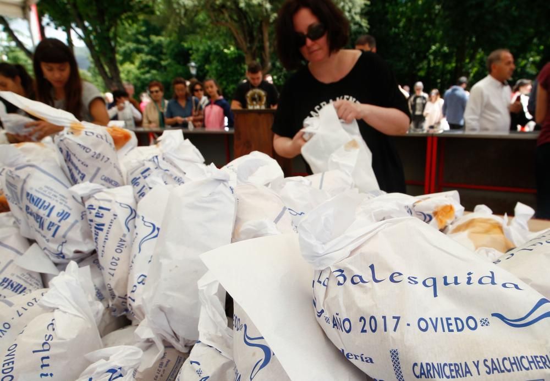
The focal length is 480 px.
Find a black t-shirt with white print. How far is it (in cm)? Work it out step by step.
Pixel: (352, 89)
Endpoints: (290, 77), (402, 168)
Size in pixels = sqrt((402 - 290)**2 + (168 - 77)**2) = 144 px
Physical size ~ 66.8 cm
Distance from the camera = focal length * physical size / size in pixels = 480 * 66.8 / 144 = 222.7 cm
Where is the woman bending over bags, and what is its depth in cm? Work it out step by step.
Pixel: (64, 87)
Endpoints: (40, 42), (86, 121)
Size in pixels = sqrt((86 - 40)**2 + (121 - 42)**2) = 91 px
Physical size ~ 44.3 cm
Distance from the camera = focal length * physical size / size in pixels = 480 * 44.3 / 91 = 233.7 cm
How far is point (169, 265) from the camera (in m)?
1.341
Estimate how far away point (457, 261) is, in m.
1.149
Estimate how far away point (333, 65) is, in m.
2.192
